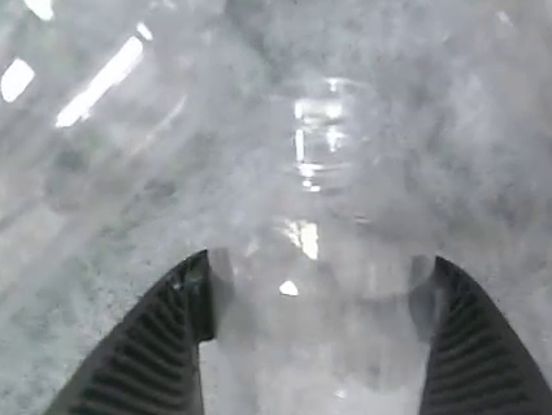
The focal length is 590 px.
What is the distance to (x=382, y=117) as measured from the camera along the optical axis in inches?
5.06

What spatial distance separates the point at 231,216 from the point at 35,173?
0.148 feet

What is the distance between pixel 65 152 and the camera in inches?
5.38

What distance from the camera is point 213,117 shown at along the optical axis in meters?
0.131

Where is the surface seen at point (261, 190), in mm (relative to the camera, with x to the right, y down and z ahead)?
(-3, -4, 137)

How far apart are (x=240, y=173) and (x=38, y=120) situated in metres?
0.045

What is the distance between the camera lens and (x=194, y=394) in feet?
0.319

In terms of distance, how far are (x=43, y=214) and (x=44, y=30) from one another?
0.042 meters

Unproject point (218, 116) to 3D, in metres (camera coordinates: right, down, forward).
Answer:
(-0.013, -0.020, 0.131)

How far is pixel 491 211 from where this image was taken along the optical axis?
0.136 metres

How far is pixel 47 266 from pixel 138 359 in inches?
2.33

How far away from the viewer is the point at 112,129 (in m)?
0.134

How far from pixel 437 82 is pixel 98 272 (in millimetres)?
92

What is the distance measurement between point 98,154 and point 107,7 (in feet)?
0.107

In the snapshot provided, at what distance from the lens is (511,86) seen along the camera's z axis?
0.124m

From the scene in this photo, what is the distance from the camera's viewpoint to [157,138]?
0.134 metres

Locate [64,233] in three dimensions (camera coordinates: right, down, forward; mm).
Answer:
(-50, 6, 145)

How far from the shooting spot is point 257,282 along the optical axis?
0.130m
